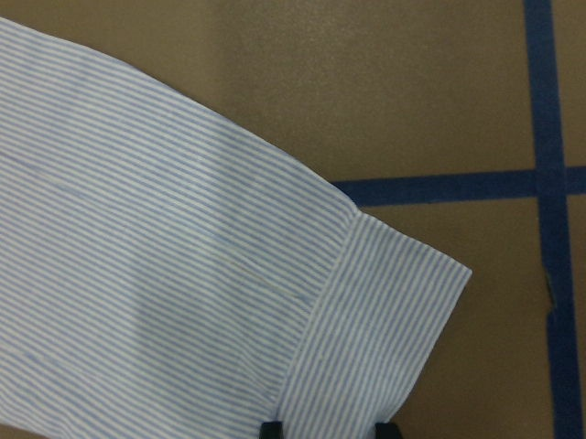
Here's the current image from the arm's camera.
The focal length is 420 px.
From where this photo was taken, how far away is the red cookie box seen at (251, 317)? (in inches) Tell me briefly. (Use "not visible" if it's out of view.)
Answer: not visible
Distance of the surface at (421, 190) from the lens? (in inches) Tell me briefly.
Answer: In this image, the depth of the surface at (421, 190) is roughly 6.0 inches.
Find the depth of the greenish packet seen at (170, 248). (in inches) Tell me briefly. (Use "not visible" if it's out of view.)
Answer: not visible
